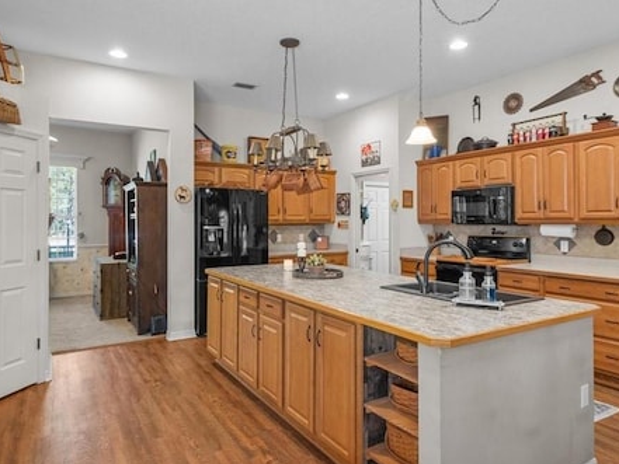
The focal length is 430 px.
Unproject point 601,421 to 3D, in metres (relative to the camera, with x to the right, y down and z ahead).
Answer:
(1.99, 1.30, 2.99)

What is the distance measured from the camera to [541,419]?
6.75 feet

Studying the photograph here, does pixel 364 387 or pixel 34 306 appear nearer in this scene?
pixel 364 387

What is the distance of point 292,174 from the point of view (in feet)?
10.9

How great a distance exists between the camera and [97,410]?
3.12m

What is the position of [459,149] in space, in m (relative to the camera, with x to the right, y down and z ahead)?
(1.89, -1.04, 5.45)

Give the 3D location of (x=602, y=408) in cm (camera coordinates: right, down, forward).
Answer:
(214, 129, 318)

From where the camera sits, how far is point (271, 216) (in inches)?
246

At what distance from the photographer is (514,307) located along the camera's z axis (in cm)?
221

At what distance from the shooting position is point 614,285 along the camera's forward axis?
11.5 feet

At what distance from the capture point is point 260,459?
8.16 ft

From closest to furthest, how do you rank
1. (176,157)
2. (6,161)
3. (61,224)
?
(6,161), (176,157), (61,224)

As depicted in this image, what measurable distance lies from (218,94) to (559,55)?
3978 millimetres

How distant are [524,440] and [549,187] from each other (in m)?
3.08

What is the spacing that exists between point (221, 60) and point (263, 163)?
172 centimetres

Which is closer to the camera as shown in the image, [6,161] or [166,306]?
[6,161]

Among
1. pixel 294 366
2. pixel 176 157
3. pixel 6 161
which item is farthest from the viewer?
pixel 176 157

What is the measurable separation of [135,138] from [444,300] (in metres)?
6.82

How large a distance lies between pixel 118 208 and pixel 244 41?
468 cm

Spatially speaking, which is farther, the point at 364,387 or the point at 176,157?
the point at 176,157

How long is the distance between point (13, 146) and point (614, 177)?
199 inches

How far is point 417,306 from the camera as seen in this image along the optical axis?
7.52 feet

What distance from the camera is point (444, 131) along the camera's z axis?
5744 millimetres
